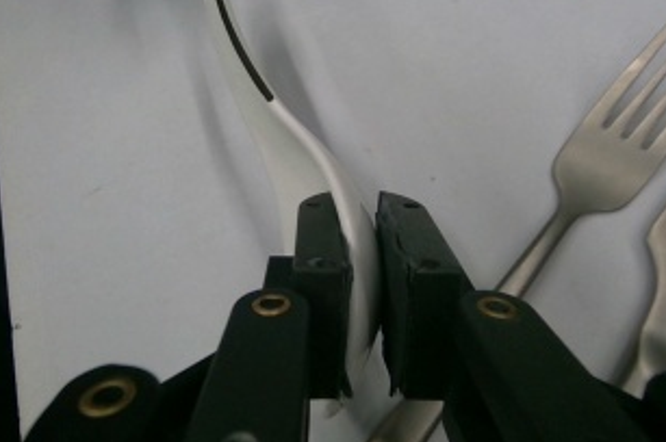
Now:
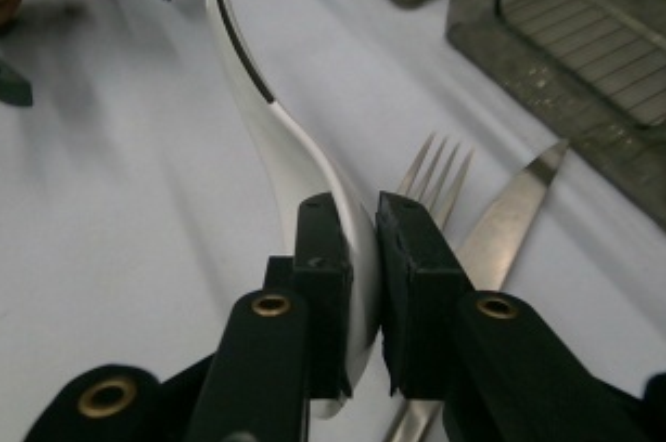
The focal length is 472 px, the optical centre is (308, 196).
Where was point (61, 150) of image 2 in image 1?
[158, 3]
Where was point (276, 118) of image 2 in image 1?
moved
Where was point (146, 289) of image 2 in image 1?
[269, 177]
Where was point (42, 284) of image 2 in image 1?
[140, 160]
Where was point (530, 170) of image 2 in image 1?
out of view
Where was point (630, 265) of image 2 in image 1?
out of view
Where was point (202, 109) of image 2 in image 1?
out of view
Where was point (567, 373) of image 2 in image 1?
on the gripper
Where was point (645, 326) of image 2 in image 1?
out of view
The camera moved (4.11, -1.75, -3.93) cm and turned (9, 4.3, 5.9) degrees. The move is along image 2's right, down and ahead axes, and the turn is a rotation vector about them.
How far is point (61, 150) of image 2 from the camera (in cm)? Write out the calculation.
In image 1: (158, 3)
Lens distortion: small
Without the rotation = (158, 3) rotated by (-9, -4.3, -5.9) degrees = (111, 98)
Parallax in y = 98 − 150 = -52 px
Pixels from centre = 98 − 196 = -98 px
Depth = (focal length × move down − pixels from centre × move ahead) ÷ parallax = (472 × (-1.75) − (-98) × (-3.93)) ÷ (-52) = (-826 − 385.14) ÷ (-52) = -1211.14 ÷ (-52) = 23.3 cm
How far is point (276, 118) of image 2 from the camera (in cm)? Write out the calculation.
In image 1: it moved, so can't triangulate
Estimated depth ≈ 11.8 cm
